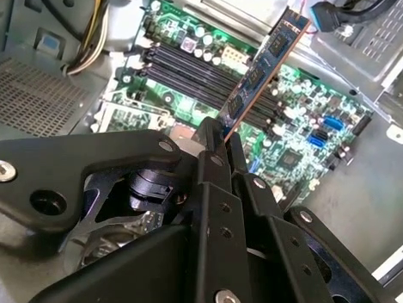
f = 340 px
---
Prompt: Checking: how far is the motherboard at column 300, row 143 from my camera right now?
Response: around 0.361 m

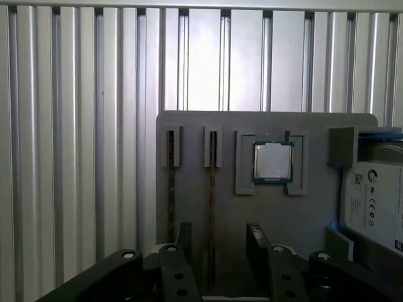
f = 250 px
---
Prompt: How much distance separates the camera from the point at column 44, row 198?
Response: around 0.238 m

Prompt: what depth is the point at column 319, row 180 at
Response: around 0.229 m

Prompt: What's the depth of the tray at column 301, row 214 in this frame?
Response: around 0.232 m

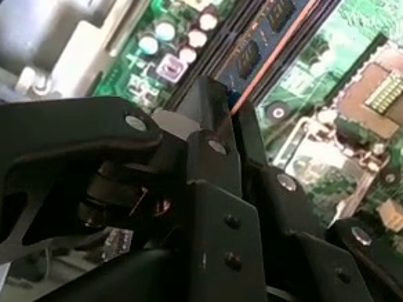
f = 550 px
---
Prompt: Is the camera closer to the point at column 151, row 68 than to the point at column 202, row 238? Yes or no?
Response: no

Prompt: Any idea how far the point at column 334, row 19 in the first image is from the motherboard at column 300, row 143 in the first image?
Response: around 0.141 m

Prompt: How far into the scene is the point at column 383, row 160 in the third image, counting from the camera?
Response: around 0.280 m

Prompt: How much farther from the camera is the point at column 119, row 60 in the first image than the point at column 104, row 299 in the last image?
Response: 0.247 m

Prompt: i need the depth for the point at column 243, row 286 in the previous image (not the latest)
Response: around 0.235 m

